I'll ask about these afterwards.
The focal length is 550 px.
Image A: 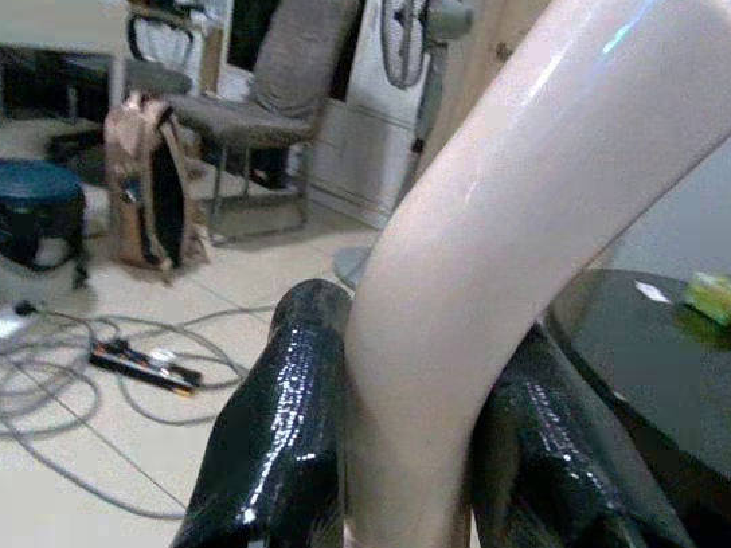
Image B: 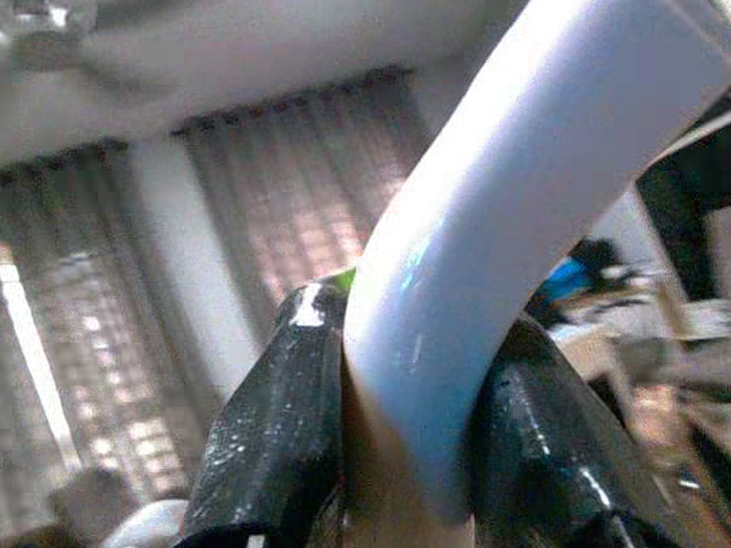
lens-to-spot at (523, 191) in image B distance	0.065 m
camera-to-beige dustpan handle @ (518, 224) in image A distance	0.060 m
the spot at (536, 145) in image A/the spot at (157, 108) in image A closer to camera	the spot at (536, 145) in image A
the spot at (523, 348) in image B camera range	0.071 m
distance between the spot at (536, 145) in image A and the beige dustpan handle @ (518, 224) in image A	0.009 m
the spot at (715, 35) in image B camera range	0.065 m
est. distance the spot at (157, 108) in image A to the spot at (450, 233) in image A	1.397 m
